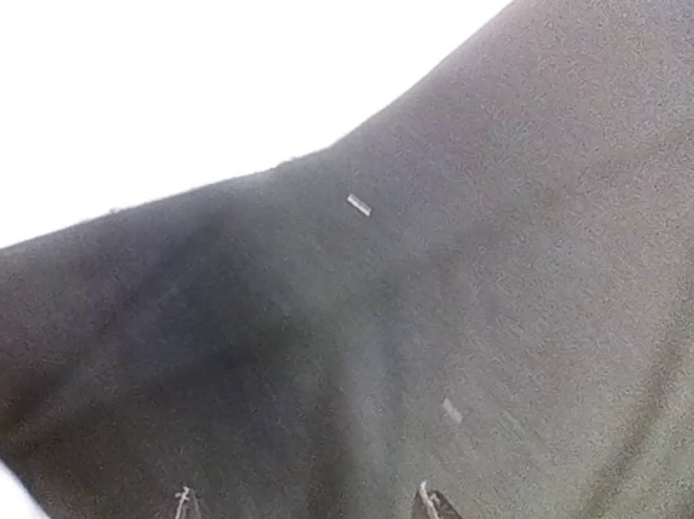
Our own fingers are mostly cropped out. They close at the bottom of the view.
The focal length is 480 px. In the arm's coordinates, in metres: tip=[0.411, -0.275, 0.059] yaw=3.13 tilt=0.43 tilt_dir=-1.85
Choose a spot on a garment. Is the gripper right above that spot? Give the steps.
Garment: at (484, 300)
Where the gripper would land: (287, 436)
Gap right in the picture ≈ 0.066 m
Gap up in the picture ≈ 0.040 m
Picture right, in the arm's axes = (cos(yaw), sin(yaw)) = (cos(3.13), sin(3.13)) = (-1.000, 0.012)
Picture up, in the arm's axes = (-sin(yaw), cos(yaw)) = (-0.012, -1.000)
Move = gap right · picture right + gap up · picture up = 0.066 · (-1.000, 0.012) + 0.040 · (-0.012, -1.000) = (-0.066, -0.039) m
New position = tip + move = (0.411, -0.275) + (-0.066, -0.039) = (0.345, -0.314) m
Distance to move = √((-0.066)² + (-0.039)²) = 0.077 m
Lined up (within 0.02 m)? 0.077 ≥ 0.02, so no
